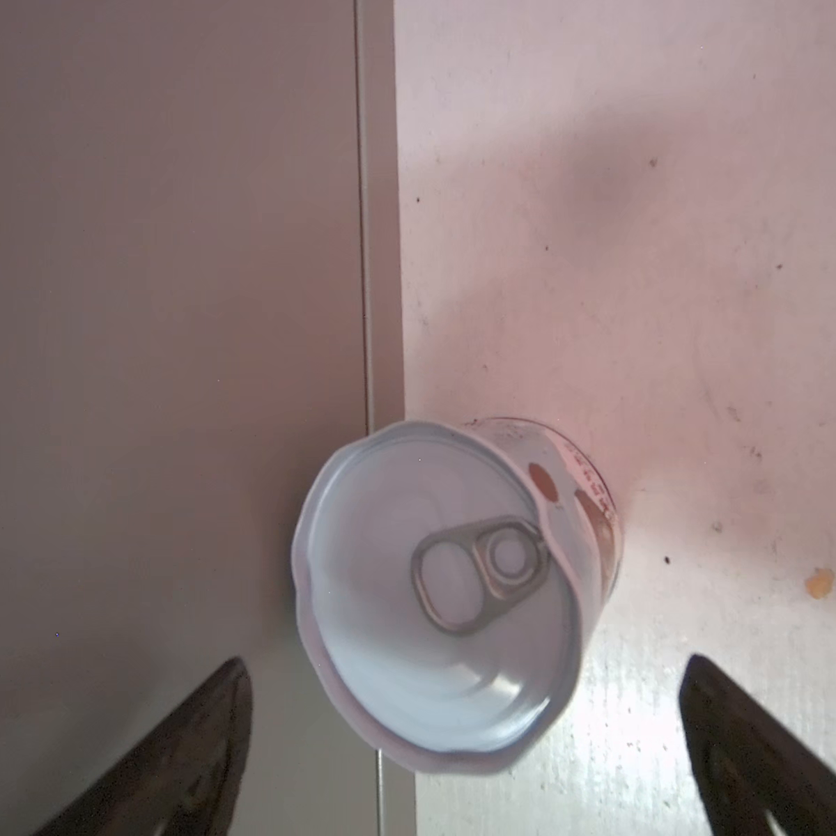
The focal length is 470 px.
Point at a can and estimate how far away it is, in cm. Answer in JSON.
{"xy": [459, 541], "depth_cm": 10.2}
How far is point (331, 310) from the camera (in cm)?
14.8
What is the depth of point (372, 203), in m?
0.17
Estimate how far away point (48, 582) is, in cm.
8.0
